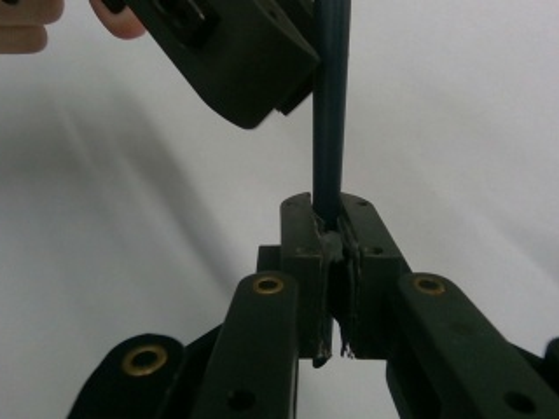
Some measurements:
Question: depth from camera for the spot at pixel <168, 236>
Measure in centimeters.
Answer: 19.4

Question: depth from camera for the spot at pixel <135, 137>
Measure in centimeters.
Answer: 23.3

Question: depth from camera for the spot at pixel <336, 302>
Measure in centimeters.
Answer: 8.7

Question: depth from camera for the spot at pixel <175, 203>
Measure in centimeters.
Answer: 20.5

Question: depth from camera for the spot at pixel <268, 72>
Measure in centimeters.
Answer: 7.6

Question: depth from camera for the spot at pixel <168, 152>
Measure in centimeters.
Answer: 22.5

